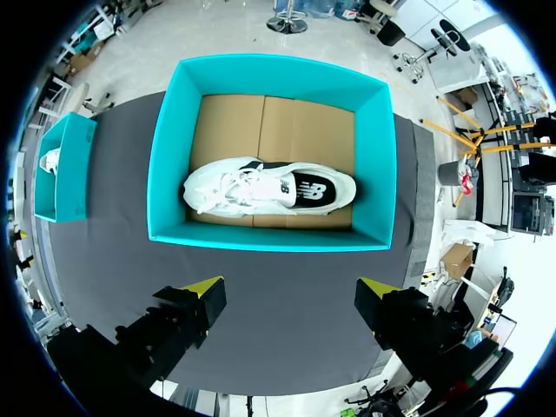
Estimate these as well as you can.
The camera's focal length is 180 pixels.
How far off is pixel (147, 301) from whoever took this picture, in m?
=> 0.332 meters
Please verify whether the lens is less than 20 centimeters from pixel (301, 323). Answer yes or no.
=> No
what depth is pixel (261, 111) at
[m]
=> 0.335 meters
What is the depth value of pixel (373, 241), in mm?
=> 282 millimeters
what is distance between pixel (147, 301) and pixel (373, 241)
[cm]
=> 56.2 centimeters
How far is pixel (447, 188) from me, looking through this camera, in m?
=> 1.355 meters
